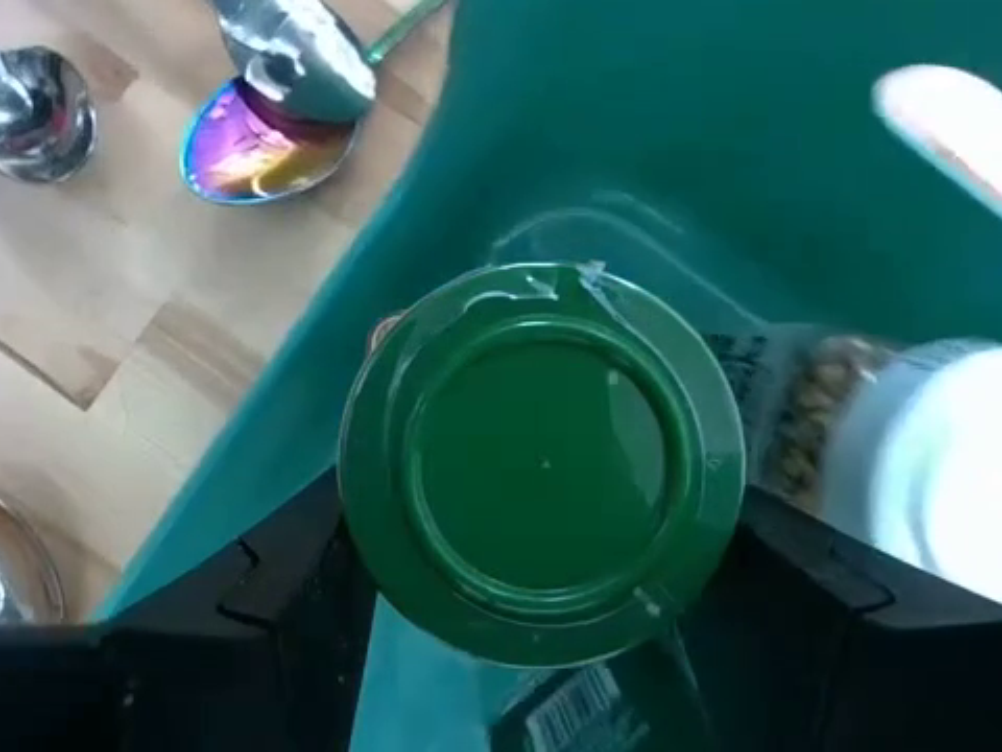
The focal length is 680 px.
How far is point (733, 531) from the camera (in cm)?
8.2
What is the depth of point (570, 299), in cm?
7.7
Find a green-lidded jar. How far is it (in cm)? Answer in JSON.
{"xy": [543, 443], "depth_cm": 7.6}
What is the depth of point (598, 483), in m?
0.08
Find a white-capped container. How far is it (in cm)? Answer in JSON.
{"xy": [1000, 471], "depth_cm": 9.9}
